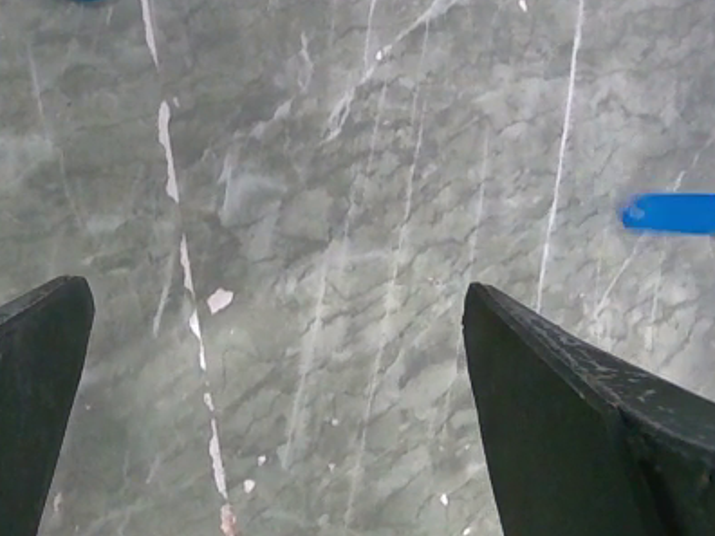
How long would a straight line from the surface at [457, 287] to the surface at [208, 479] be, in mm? Between the surface at [457, 287] and the surface at [208, 479], the distance is 115 mm.
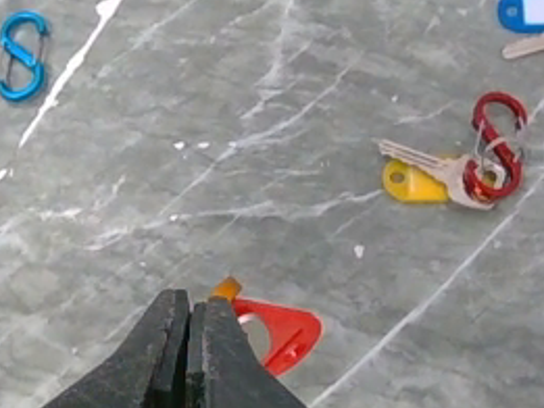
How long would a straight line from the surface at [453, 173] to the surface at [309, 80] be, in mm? Between the surface at [453, 173] and the surface at [309, 80], the distance is 79 mm.
